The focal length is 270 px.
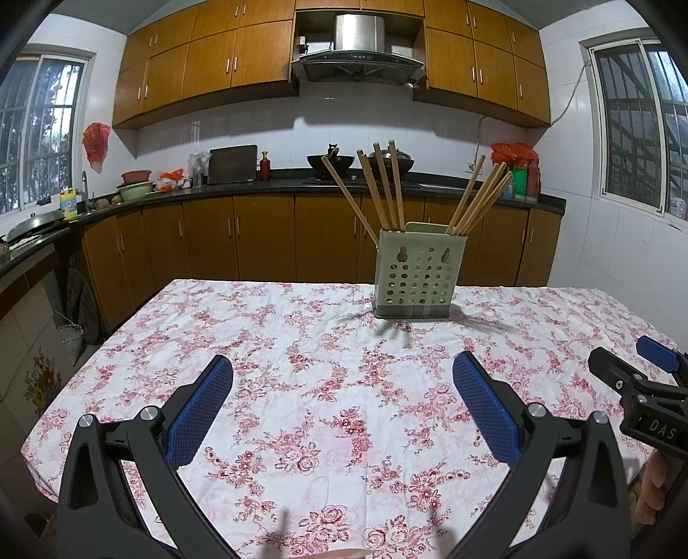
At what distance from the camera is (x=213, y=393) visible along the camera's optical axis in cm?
8.7

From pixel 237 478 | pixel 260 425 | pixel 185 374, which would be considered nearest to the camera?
pixel 237 478

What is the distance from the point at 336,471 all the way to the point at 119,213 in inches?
72.97

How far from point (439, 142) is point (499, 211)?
2.577 feet

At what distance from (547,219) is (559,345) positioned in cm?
171.6

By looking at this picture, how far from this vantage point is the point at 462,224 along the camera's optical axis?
0.362 meters

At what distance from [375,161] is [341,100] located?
2.130ft

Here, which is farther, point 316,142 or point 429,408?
point 316,142

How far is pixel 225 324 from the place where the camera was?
0.384 m

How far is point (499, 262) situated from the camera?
162.3 centimetres

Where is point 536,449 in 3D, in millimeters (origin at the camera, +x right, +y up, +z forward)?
(51, -45, 45)

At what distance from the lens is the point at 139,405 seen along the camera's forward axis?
209 millimetres

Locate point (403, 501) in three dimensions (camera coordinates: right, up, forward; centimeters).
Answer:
(4.8, -17.8, 15.3)

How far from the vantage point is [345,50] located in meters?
1.187

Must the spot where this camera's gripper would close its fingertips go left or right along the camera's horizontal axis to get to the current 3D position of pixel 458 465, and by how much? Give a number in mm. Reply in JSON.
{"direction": "right", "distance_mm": 105}

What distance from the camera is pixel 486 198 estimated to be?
326mm

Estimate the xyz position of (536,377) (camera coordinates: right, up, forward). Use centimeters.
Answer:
(26.4, -13.5, 27.3)

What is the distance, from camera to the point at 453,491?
15.5 centimetres

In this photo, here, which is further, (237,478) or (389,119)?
(389,119)

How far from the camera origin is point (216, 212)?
1470 millimetres

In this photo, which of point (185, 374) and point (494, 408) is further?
point (185, 374)

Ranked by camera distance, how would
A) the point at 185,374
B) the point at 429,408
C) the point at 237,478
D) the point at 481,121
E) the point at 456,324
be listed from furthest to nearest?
the point at 481,121
the point at 456,324
the point at 185,374
the point at 429,408
the point at 237,478

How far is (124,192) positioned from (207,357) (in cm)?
225.6

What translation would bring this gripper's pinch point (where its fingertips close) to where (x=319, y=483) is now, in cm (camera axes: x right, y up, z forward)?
(-1.9, -13.3, 4.0)

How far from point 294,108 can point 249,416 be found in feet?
6.956

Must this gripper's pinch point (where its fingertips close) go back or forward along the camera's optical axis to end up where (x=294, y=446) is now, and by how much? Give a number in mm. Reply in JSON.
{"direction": "forward", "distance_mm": 75}

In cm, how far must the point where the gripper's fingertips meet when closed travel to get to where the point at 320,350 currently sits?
22.4
